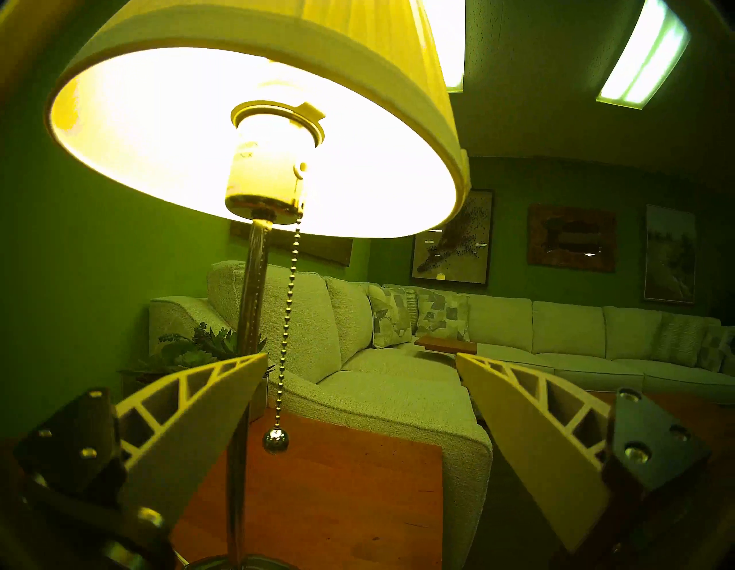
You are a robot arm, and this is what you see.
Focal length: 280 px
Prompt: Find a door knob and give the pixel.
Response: This image doesn't seem to have a door knob in it.

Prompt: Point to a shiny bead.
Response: 275,437

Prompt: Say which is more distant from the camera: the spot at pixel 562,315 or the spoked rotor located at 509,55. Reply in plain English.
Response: I can't see the spoked rotor here.

